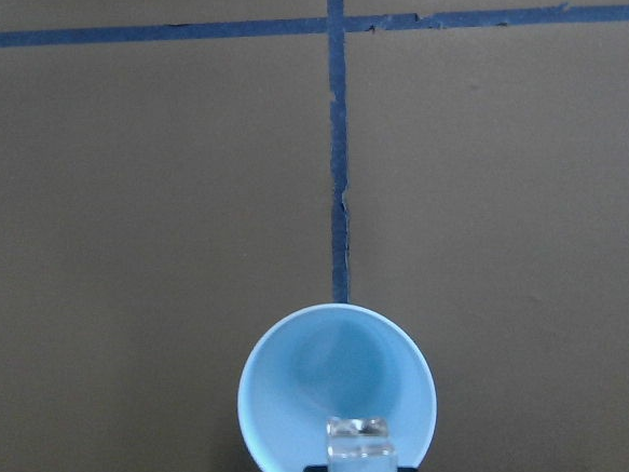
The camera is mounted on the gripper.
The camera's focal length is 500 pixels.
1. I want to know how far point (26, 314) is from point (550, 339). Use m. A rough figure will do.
0.30 m
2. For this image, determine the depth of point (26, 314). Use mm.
292 mm
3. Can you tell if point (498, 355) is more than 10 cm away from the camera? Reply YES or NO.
YES
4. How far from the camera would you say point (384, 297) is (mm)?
281 mm
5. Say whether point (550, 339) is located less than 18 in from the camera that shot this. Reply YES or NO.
YES
